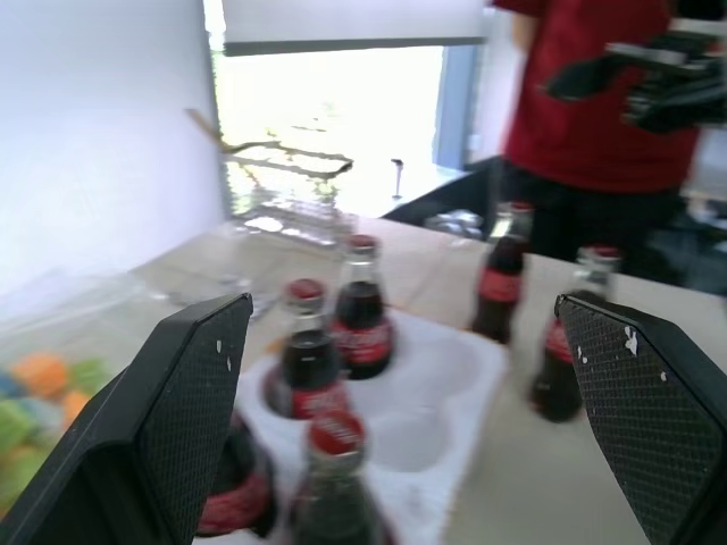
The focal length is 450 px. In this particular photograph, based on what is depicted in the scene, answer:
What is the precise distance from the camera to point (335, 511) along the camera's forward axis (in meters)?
0.197

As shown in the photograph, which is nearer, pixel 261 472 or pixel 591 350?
pixel 591 350

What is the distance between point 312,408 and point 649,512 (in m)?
0.253

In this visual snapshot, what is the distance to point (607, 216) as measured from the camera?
2.875ft

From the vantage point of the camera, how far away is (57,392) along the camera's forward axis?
15.31 inches

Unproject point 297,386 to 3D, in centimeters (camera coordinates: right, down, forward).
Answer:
(-4.4, 7.6, 30.2)

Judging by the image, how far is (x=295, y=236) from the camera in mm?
716

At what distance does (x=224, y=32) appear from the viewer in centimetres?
76.6

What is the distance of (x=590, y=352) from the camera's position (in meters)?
0.090

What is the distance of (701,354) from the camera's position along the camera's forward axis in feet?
0.227

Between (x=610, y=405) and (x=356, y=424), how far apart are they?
132 millimetres

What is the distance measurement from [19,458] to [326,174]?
0.487 metres

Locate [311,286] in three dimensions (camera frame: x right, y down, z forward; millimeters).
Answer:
(-32, 8, 288)

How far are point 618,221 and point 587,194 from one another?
0.082m

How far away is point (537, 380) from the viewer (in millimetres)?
426

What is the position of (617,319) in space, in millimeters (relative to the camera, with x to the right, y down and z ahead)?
(47, 8, 81)

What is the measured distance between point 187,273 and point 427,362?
0.410m

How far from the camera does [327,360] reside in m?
0.308

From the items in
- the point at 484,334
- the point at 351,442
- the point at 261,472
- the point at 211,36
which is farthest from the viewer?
the point at 211,36

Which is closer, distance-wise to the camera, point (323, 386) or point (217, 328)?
point (217, 328)

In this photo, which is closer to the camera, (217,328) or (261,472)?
(217,328)

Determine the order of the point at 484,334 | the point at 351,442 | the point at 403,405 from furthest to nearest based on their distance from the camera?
1. the point at 484,334
2. the point at 403,405
3. the point at 351,442

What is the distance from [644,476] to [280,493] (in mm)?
226
